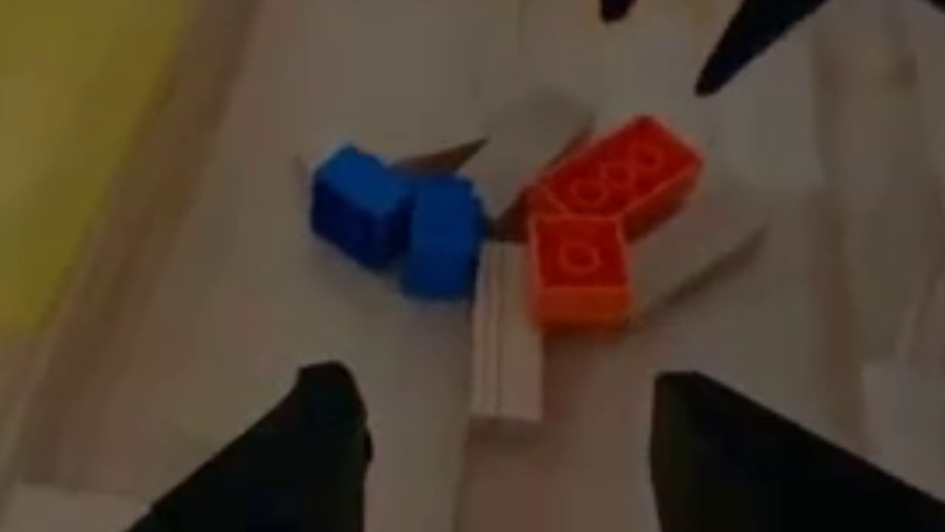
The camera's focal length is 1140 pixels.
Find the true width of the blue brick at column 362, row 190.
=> About 3.7 cm.
